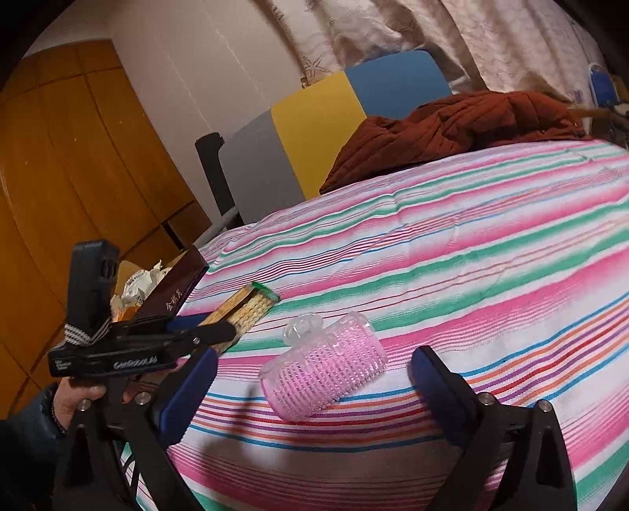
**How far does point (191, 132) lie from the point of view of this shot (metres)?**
1.218

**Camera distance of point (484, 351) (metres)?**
0.099

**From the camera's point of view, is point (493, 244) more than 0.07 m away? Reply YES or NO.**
YES.

